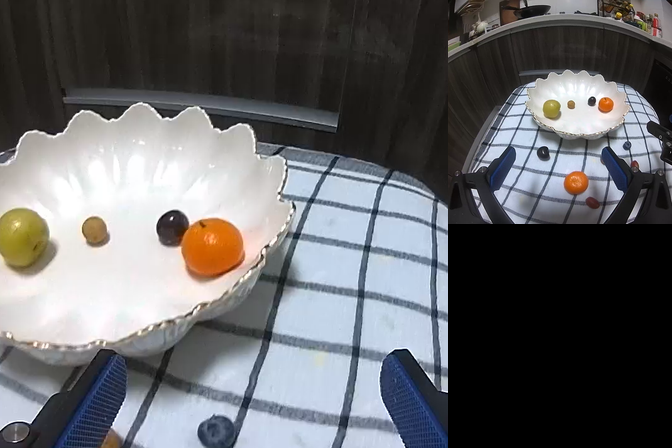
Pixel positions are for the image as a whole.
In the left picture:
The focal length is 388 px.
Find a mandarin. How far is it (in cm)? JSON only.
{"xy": [212, 246], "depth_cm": 27.4}
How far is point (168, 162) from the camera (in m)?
0.374
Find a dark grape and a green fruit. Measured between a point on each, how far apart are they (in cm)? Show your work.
Dark grape: pixel (173, 227), depth ≈ 30.7 cm
Green fruit: pixel (21, 237), depth ≈ 26.4 cm
Offset across the image ≈ 11.7 cm
Depth offset = 30.7 - 26.4 = 4.3 cm
Total distance = √(offset across the image² + depth offset²) = √(11.7² + 4.3²) = 12.5 cm
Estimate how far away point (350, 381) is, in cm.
23.8
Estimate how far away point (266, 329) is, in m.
0.270
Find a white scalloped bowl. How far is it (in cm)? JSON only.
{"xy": [9, 308], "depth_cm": 24.9}
